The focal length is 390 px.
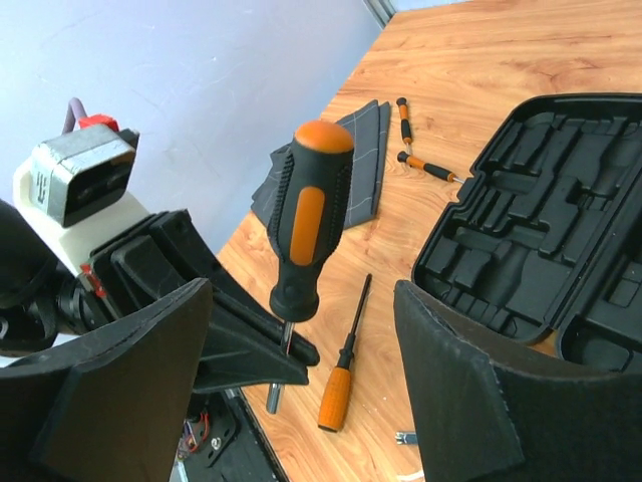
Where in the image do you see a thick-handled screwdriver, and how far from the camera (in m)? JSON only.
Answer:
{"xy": [311, 216], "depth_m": 0.162}

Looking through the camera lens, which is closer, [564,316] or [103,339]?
[103,339]

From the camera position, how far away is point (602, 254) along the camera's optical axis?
11.93 inches

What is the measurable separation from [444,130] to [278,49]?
1.316 feet

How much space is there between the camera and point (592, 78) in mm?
422

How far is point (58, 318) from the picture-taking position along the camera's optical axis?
257mm

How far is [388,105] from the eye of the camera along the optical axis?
2.093 ft

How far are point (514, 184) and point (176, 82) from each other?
0.581 m

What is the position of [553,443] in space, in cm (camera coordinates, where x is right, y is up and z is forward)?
(3.4, -2.9, 5.6)

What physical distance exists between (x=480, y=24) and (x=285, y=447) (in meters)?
0.657

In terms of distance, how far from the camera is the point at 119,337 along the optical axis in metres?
0.089

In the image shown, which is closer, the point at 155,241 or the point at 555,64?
the point at 155,241

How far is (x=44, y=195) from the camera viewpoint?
187 mm

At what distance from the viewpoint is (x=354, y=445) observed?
1.288 feet

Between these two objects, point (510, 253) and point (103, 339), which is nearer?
point (103, 339)

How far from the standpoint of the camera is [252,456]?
46.8cm

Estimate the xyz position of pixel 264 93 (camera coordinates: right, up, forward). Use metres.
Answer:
(-0.107, 0.287, 0.774)

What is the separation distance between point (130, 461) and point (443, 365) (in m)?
0.075
